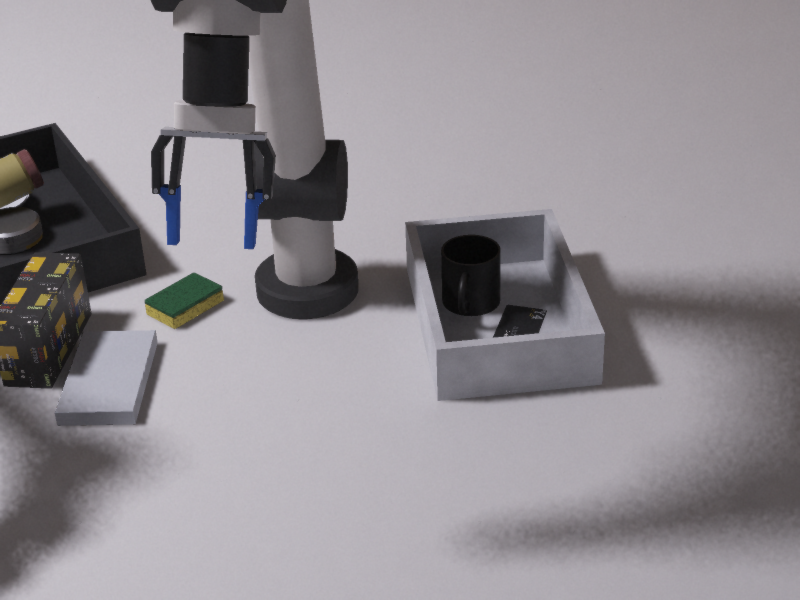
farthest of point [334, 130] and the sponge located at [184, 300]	Point [334, 130]
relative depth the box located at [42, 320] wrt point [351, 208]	-0.39 m
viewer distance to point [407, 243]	1.89 m
